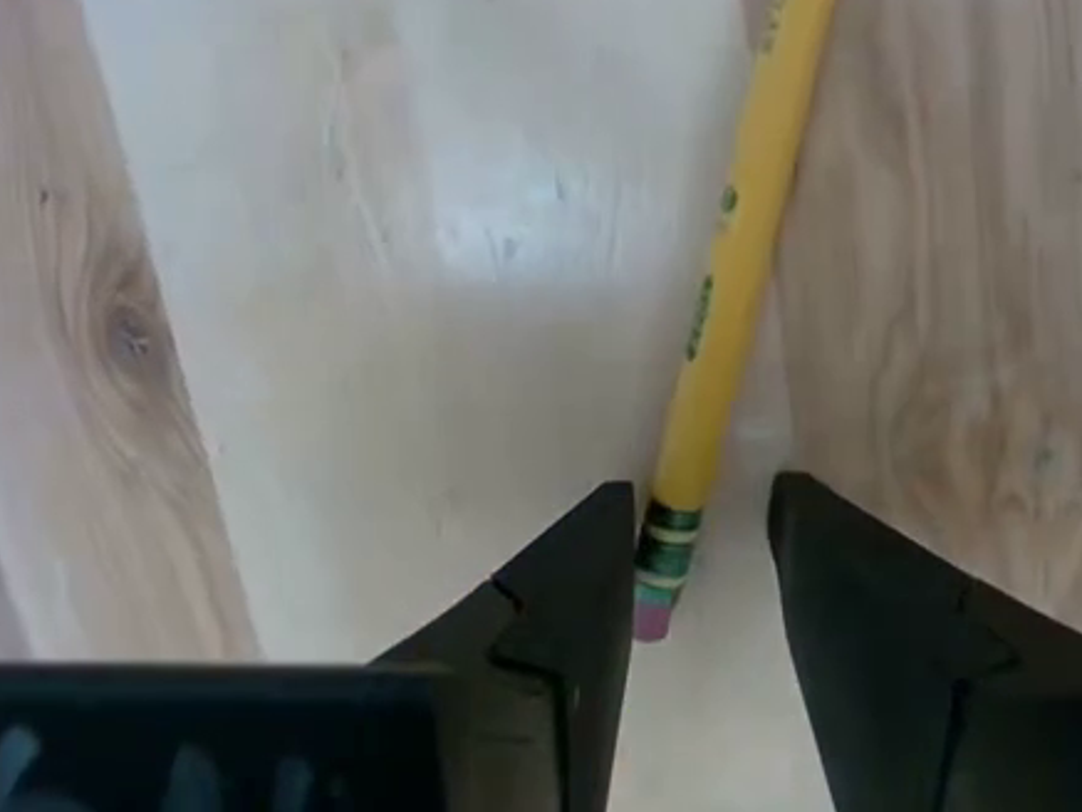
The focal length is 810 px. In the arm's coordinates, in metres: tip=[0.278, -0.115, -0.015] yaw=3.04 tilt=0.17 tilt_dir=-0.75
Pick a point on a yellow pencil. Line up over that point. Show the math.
Yellow pencil: at (776, 107)
Going straight down, the gripper lands at: (711, 519)
Gap right in the image: about 0.006 m
Gap up in the image: about 0.052 m
Image right, in the arm's axes = (cos(yaw), sin(yaw)) = (cos(3.04), sin(3.04)) = (-0.995, 0.101)
Image up, in the arm's axes = (-sin(yaw), cos(yaw)) = (-0.101, -0.995)
Move = gap right * image right + gap up * image up = 0.006 * (-0.995, 0.101) + 0.052 * (-0.101, -0.995) = (-0.011, -0.051) m
Goal = tip + move = (0.278, -0.115) + (-0.011, -0.051) = (0.267, -0.166) m
Distance to move = sqrt((-0.011)^2 + (-0.051)^2) = 0.052 m
Lined up before the move (within 0.02 m)? 0.052 >= 0.02, so no
